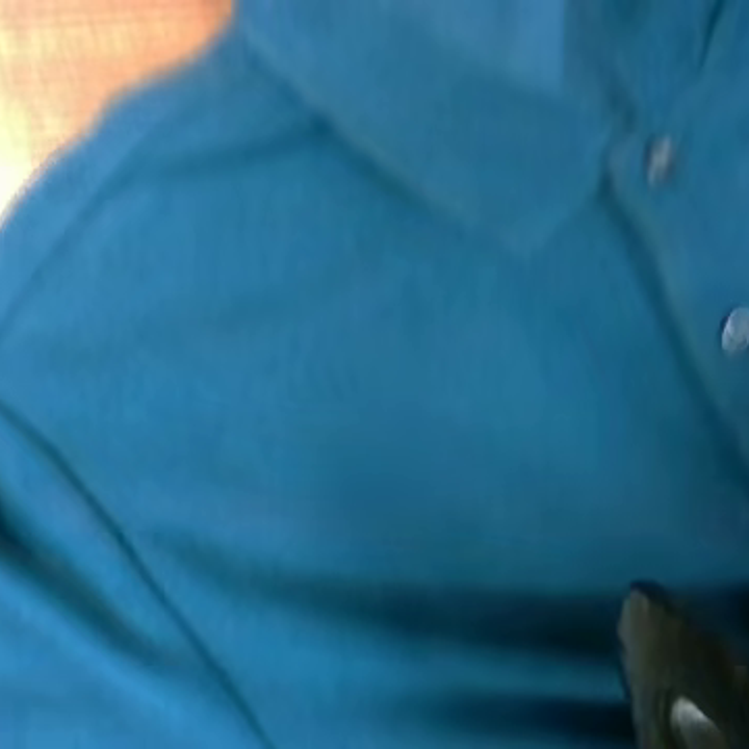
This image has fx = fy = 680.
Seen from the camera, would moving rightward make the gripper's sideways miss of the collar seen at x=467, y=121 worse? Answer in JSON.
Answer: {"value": "no"}
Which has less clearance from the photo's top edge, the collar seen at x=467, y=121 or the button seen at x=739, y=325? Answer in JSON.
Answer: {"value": "the collar"}
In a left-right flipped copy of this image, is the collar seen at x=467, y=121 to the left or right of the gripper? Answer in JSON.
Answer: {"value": "left"}
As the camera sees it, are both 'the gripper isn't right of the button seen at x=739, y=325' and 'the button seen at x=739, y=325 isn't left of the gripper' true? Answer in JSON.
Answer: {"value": "yes"}
